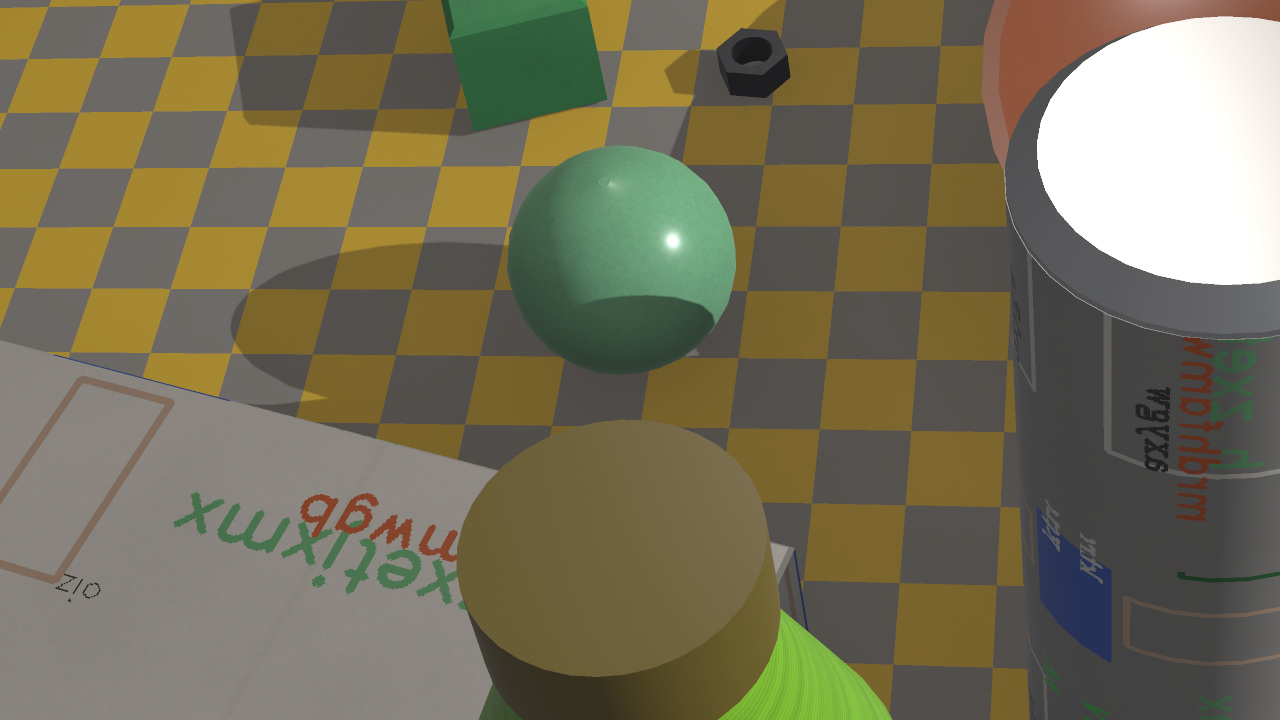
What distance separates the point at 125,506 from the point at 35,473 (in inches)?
0.76

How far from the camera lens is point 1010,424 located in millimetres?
455

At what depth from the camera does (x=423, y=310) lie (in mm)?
493

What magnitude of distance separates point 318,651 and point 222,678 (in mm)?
16

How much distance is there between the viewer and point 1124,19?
0.49 meters

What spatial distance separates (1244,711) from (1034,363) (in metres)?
0.07

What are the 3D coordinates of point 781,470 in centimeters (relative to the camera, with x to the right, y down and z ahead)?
(2.5, 2.0, 45.6)

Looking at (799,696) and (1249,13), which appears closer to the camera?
(799,696)

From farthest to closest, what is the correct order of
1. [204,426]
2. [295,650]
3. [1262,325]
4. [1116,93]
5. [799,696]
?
[204,426] > [295,650] > [1116,93] > [1262,325] > [799,696]

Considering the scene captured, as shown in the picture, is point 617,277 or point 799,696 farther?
point 617,277

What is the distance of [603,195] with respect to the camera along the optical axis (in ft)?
1.47

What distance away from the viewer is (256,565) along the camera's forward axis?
1.390ft

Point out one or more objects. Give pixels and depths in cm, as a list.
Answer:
- nut (751, 51): 52.1 cm

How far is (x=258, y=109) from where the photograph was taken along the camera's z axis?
21.08 inches

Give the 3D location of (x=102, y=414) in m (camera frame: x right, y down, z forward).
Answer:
(-0.094, 0.010, 0.450)

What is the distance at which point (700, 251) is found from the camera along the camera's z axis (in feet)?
1.48

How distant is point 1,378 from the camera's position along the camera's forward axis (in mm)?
459

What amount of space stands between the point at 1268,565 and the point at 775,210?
183 mm
